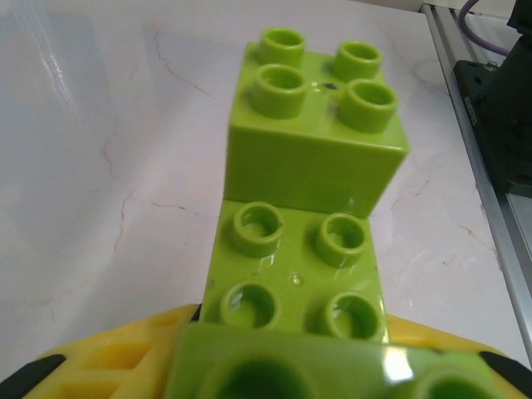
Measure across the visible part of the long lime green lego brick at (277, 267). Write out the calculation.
Physical size ≈ 3.2 cm
Edge pixels: (211, 260), (378, 278)
Size in pixels = √((378 − 211)² + (278 − 260)²) = 168 px
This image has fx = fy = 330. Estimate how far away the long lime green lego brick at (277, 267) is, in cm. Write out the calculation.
Distance = focal length × physical size ÷ size in pixels = 330 × 3.2 ÷ 168 = 6.3 cm
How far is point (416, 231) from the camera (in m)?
0.205
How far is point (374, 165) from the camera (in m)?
0.060
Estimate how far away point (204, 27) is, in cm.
37.4
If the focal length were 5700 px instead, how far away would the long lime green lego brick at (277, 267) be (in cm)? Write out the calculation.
Distance = focal length × physical size ÷ size in pixels = 5700 × 3.2 ÷ 168 = 108.6 cm
